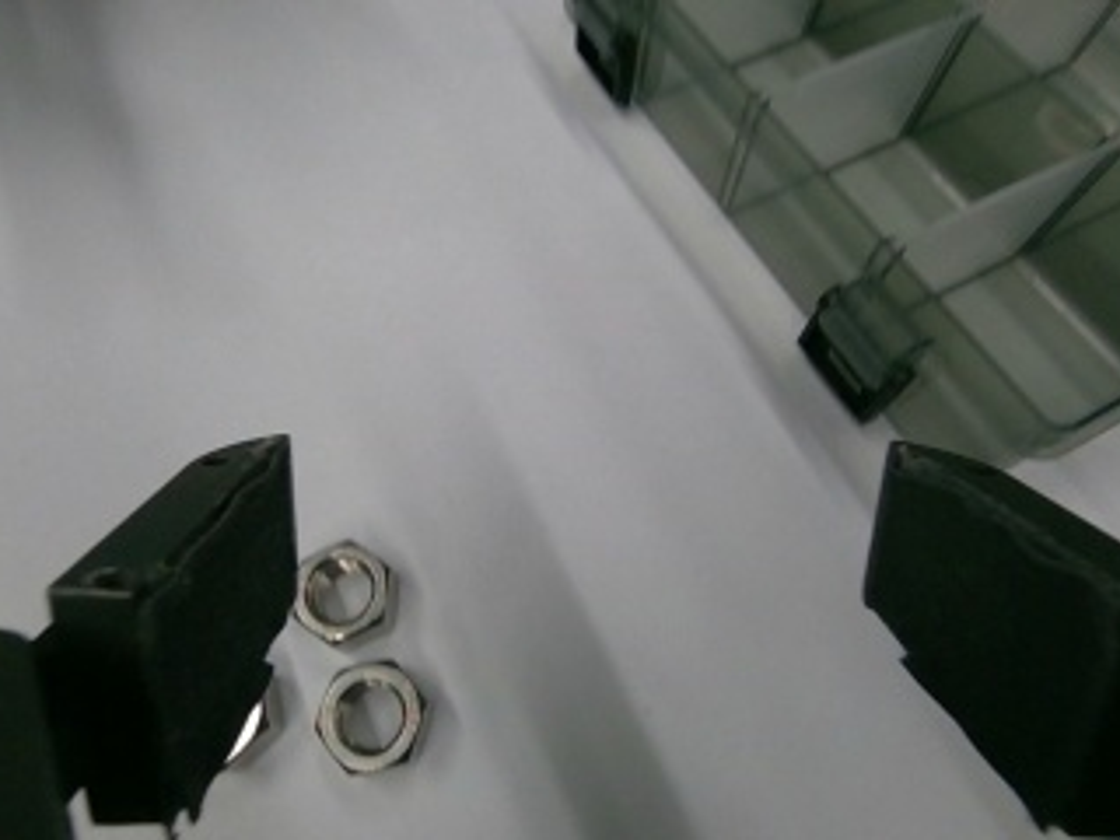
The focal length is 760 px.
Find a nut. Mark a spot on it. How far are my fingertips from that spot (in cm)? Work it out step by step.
Where the fingertips would meet: at (566, 464), depth ≈ 11.2 cm
Nut: at (362, 761), depth ≈ 15.4 cm
Forward = object depth - fingertip depth = 15.4 - 11.2 = 4.2 cm
Right of the fingertips ≈ -3.8 cm
Down from the fingertips ≈ 6.3 cm
Straight-line distance = sqrt(forward^2 + right^2 + down^2) = sqrt(4.2^2 + (-3.8)^2 + 6.3^2) = 8.5 cm
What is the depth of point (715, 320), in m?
0.200
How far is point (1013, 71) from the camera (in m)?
0.182
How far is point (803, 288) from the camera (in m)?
0.193
